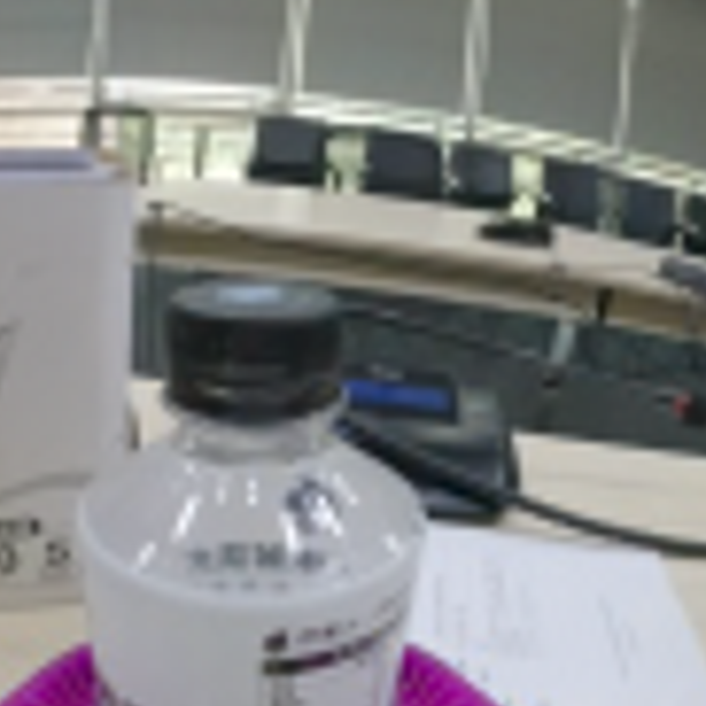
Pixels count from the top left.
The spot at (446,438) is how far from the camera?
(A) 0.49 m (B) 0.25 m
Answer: A
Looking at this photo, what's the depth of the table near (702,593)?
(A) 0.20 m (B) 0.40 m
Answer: B
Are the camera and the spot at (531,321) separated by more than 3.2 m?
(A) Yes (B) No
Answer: B
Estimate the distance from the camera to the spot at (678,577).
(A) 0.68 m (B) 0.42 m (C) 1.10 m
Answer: B
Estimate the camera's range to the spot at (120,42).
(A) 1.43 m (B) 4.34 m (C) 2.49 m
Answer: B
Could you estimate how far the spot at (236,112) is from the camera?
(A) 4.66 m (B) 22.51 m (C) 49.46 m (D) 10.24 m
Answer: A
